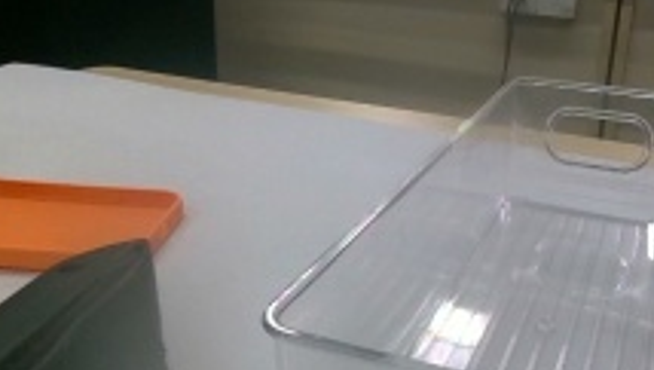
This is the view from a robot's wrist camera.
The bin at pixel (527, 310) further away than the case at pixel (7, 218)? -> No
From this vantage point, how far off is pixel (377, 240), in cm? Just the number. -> 21.1
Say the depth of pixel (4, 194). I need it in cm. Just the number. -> 40.3
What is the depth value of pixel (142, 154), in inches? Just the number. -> 18.5
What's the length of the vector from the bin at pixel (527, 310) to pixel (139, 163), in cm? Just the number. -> 28.2
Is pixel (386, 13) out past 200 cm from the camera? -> No
